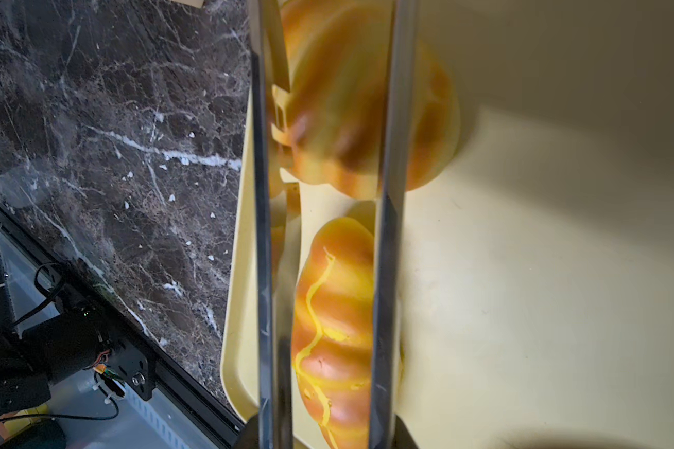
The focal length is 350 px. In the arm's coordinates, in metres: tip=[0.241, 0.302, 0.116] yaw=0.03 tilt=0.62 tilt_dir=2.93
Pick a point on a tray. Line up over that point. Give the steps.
Tray: at (610, 236)
Going straight down, the gripper lands at: (430, 289)
Gap right in the picture ≈ 0.060 m
Gap up in the picture ≈ 0.037 m
Picture right, in the arm's axes = (cos(yaw), sin(yaw)) = (cos(0.03), sin(0.03)) = (1.000, 0.030)
Picture up, in the arm's axes = (-sin(yaw), cos(yaw)) = (-0.030, 1.000)
Move = gap right * picture right + gap up * picture up = 0.060 * (1.000, 0.030) + 0.037 * (-0.030, 1.000) = (0.059, 0.039) m
Goal = tip + move = (0.241, 0.302) + (0.059, 0.039) = (0.300, 0.341) m
Distance to move = sqrt(0.059^2 + 0.039^2) = 0.071 m
Lined up already (within 0.02 m)? 0.071 >= 0.02, so no
